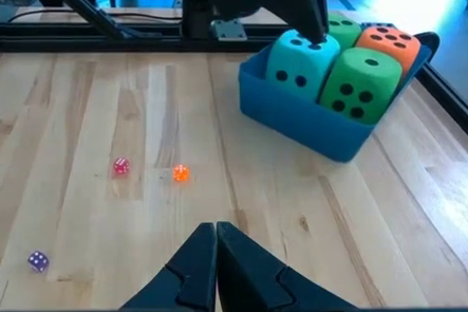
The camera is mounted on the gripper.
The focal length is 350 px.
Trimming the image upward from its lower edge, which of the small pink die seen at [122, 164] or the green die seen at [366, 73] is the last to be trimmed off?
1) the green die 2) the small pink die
1) the green die

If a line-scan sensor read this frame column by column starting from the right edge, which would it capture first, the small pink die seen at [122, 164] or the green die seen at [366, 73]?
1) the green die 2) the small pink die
1) the green die

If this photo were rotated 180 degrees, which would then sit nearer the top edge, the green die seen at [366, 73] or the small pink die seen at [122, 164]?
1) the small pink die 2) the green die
1) the small pink die

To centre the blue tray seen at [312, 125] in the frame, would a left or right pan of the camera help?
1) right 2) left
1) right

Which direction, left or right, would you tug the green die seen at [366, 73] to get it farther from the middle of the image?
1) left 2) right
2) right

